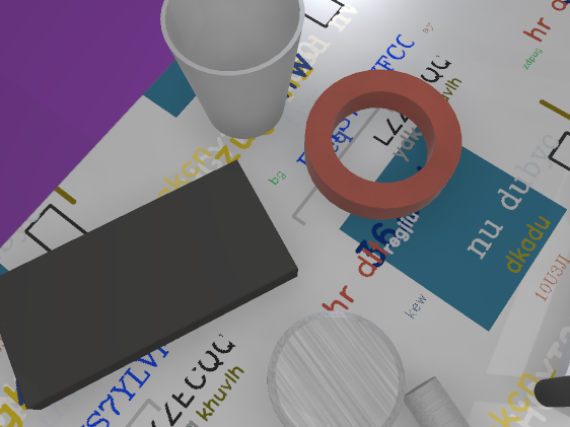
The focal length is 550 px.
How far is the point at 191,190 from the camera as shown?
402 mm

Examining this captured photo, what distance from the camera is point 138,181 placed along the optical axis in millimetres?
431

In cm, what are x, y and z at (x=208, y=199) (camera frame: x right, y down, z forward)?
(-5.6, -1.0, 39.9)

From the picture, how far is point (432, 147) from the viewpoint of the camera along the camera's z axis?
41.9 centimetres

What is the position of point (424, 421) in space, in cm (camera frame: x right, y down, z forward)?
(8.8, 13.1, 34.9)

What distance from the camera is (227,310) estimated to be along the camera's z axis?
0.389 m

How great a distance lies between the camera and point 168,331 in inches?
14.43

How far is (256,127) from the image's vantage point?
42.4cm

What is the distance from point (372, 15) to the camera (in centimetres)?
48.3

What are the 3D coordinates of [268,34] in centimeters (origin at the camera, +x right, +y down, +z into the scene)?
(-1.3, -13.3, 41.8)

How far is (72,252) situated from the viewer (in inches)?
15.21

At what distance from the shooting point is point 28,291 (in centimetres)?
37.7
